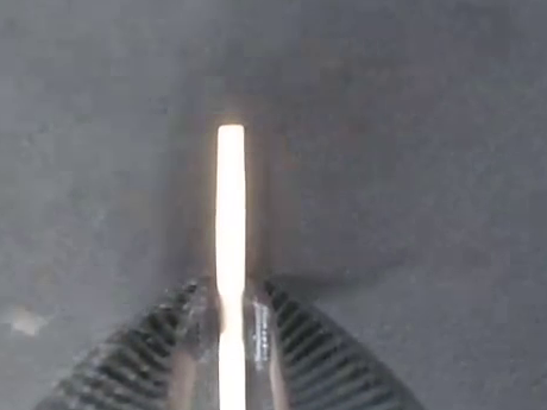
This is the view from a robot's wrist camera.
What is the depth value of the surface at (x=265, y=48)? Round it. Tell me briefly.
Roughly 10 centimetres from the viewpoint.

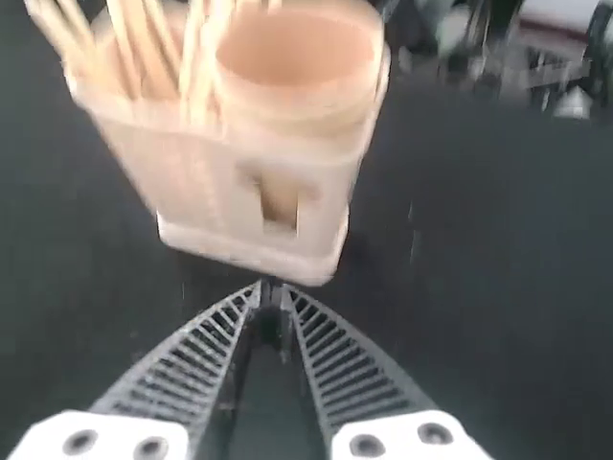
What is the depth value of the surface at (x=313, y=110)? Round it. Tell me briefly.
Roughly 19 centimetres from the viewpoint.

